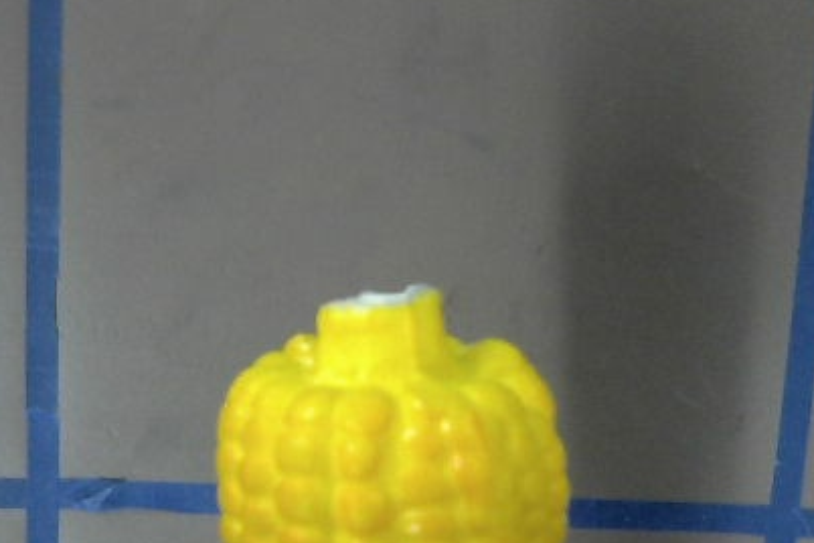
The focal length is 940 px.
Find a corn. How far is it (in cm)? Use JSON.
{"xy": [391, 464], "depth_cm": 11.1}
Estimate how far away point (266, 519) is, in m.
0.117
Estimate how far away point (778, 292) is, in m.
0.292
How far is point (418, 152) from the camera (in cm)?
28.3
